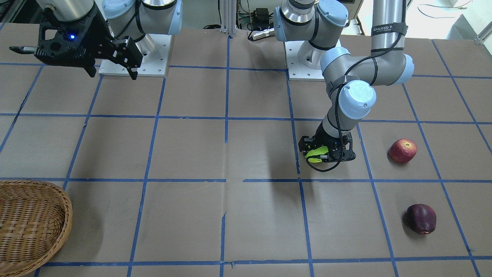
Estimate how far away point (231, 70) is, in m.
1.086
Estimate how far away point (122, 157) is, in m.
0.875
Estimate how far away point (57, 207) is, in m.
0.770
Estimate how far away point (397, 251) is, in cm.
77.0
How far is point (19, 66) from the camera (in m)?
1.042
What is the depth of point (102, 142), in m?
0.901
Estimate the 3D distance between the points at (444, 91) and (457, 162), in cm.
33.1
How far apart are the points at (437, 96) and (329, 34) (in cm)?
51.6
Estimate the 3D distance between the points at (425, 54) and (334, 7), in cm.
55.7
